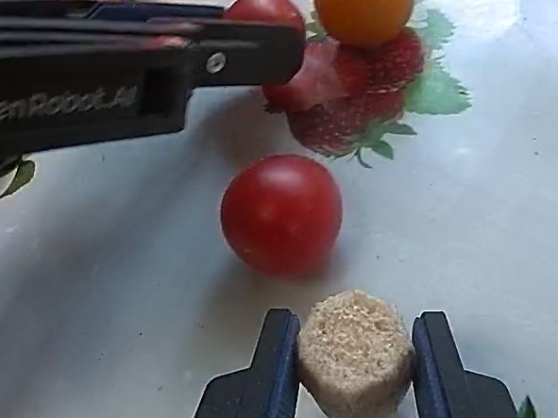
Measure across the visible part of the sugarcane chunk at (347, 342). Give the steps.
True size ≈ 2.7 cm
Edges: (325, 298), (384, 416)
Size in pixels = √((384 − 325)² + (416 − 298)²) = 132 px
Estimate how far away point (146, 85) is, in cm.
10.2
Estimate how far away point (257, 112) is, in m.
0.20
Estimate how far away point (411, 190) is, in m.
0.17
